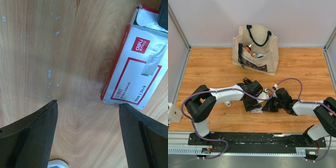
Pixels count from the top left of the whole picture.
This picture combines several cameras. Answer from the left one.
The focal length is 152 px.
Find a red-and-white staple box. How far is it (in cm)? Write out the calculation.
Location: (139, 70)
Edges: (118, 103), (159, 26)
Apparent size = sqrt((159 - 118)^2 + (103 - 26)^2) = 87 px
True size ≈ 6.9 cm
Depth = focal length * true size / apparent size = 152 * 6.9 / 87 = 12.1 cm
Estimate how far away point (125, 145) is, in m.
0.12
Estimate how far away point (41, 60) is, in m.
0.13
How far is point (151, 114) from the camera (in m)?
0.16
